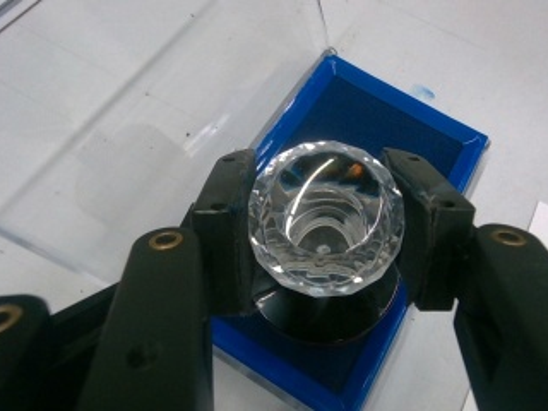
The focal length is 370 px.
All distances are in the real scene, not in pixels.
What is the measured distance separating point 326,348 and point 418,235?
0.064 m

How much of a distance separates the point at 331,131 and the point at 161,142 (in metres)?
0.077

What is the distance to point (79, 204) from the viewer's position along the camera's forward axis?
161 mm

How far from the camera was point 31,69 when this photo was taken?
0.185 m

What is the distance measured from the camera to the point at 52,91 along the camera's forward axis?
0.594ft

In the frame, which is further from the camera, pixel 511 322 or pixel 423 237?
pixel 423 237

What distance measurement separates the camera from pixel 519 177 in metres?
0.170

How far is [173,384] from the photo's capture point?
0.048 metres

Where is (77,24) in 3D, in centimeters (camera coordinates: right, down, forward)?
(-9.9, -9.2, 19.5)

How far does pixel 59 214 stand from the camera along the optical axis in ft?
0.524

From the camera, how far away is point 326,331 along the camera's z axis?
0.106 meters

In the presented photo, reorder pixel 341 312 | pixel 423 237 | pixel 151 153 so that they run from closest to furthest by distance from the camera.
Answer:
pixel 423 237 < pixel 341 312 < pixel 151 153

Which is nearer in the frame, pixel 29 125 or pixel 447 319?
pixel 447 319

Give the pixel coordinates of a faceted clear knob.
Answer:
(326,216)

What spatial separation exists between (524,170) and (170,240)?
17.2cm

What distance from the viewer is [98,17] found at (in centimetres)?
19.7

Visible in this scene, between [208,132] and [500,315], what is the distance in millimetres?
143

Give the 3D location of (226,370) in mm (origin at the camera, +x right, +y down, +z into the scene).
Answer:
(-17, 61, 139)
